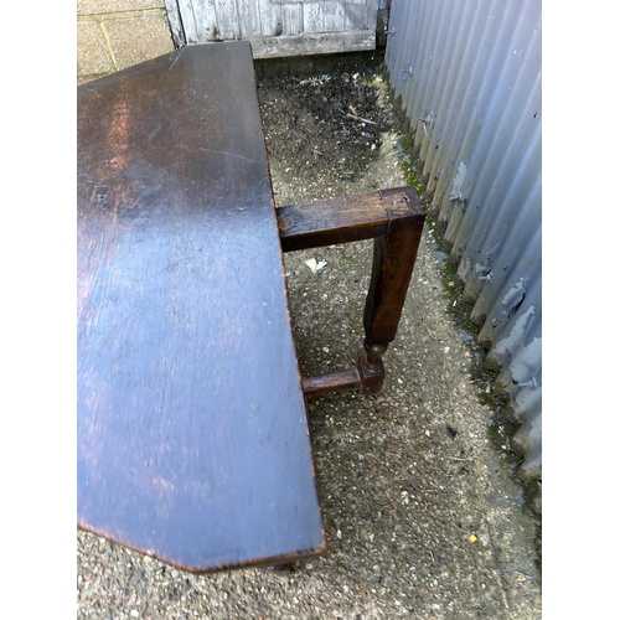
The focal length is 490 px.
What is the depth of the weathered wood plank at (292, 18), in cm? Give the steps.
Edge pixels: (291, 2), (293, 35)
Real span ≈ 20.9 cm
Span in the image = √((293 − 291)² + (35 − 2)²) = 33 px
Depth = focal length × real span / span in the image = 490 × 20.9 / 33 = 310.3 cm
